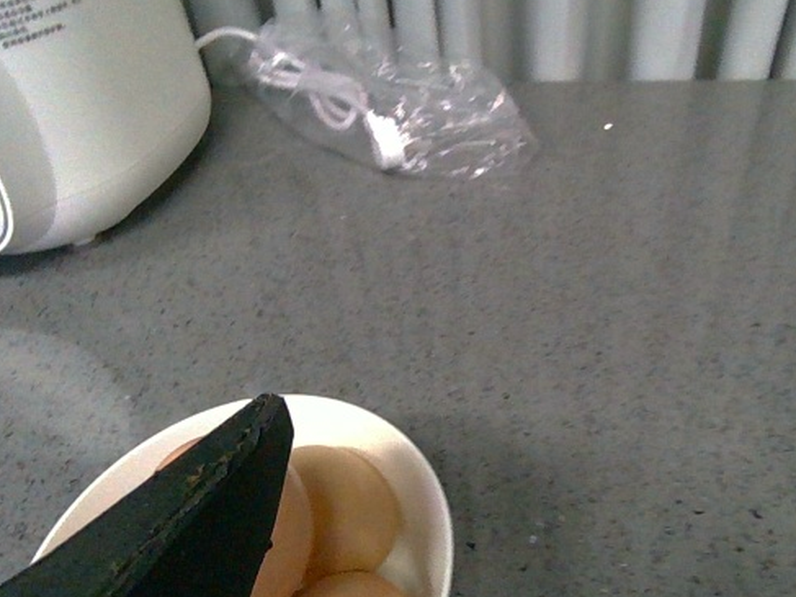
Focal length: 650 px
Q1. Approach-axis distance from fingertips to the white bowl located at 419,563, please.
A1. 50 millimeters

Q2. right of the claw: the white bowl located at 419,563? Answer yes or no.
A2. no

